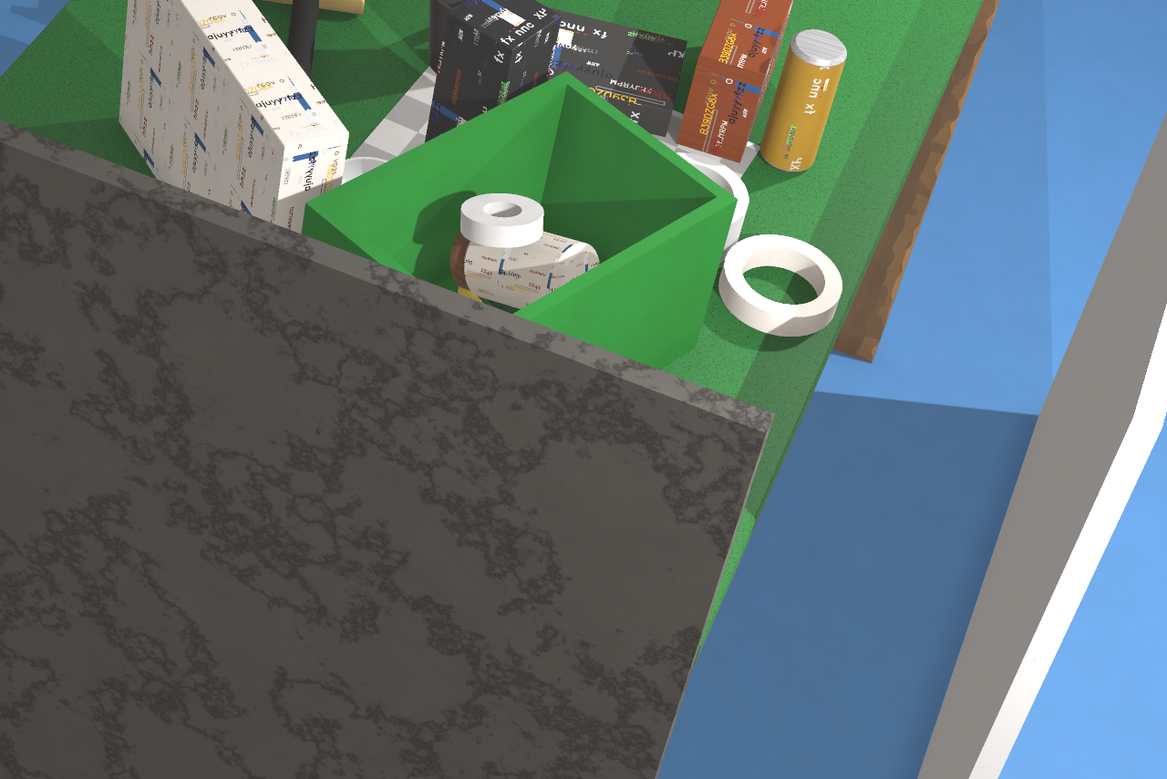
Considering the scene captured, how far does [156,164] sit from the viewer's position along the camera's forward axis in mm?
2354

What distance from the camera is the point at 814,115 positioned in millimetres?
2478

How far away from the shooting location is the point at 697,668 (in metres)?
2.984

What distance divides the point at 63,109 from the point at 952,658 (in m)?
1.235

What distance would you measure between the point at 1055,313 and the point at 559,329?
155.0 cm

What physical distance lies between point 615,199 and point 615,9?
0.419 metres

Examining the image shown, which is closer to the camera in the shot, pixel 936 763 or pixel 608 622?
pixel 608 622

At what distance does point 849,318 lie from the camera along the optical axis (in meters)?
3.360

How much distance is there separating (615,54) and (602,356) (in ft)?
2.903

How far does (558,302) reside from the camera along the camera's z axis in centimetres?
208.8

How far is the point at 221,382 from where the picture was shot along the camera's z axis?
1.841 m

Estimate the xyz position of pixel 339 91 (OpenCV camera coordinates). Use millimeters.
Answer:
(-227, -277, 2496)

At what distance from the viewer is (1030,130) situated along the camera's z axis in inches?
149.72

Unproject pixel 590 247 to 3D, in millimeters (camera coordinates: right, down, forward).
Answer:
(6, -116, 2200)

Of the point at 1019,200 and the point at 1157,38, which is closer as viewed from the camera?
the point at 1019,200

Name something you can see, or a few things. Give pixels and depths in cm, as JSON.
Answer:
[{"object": "can", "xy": [802, 100], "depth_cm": 246.5}]

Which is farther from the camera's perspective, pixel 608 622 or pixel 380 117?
pixel 380 117

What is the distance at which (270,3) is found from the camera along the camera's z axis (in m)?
2.573
